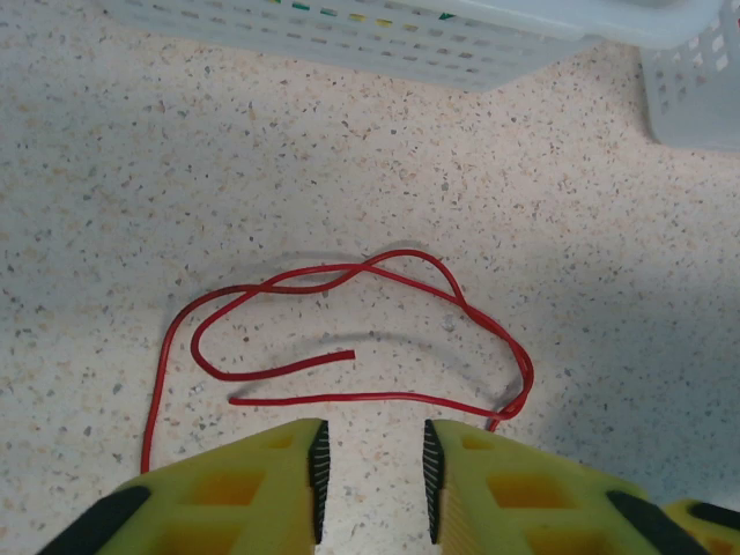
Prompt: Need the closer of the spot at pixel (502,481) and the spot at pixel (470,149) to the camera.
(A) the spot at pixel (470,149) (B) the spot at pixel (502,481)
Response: B

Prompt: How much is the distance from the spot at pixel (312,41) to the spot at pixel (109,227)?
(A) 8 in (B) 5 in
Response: B

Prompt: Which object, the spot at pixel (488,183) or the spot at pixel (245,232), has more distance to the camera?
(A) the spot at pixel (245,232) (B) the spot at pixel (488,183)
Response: B

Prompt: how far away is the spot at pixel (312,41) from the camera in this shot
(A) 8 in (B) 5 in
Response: A

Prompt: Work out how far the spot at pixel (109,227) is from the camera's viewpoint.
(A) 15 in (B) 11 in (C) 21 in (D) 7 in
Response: D

